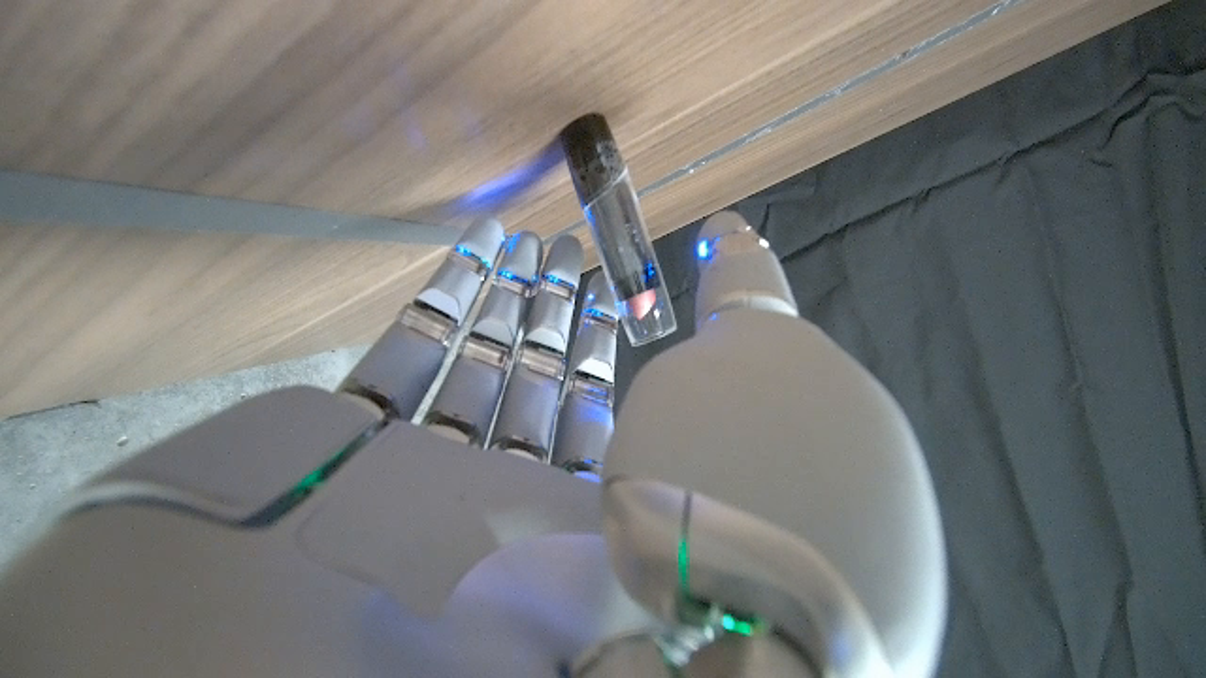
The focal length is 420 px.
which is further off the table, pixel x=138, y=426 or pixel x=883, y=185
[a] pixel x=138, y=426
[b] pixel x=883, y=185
[b]
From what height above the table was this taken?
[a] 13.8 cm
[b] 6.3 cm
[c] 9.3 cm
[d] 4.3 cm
[b]
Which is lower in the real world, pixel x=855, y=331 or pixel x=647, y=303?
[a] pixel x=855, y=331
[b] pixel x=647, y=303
[b]
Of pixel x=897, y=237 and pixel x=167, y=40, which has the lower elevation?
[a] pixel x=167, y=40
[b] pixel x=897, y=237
[a]
